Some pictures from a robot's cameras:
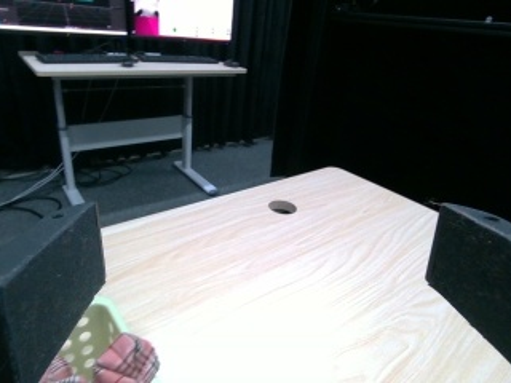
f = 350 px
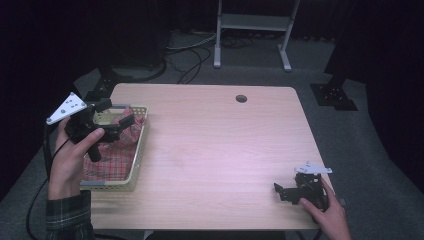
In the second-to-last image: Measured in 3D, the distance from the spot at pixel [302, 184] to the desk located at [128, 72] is 118.6 cm.
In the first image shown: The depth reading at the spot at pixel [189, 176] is 228.1 cm.
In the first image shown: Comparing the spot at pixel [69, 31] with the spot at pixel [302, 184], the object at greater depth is the spot at pixel [69, 31].
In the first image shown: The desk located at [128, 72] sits 154.0 cm from the camera.
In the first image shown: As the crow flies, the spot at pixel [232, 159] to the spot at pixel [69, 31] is 138.7 cm.
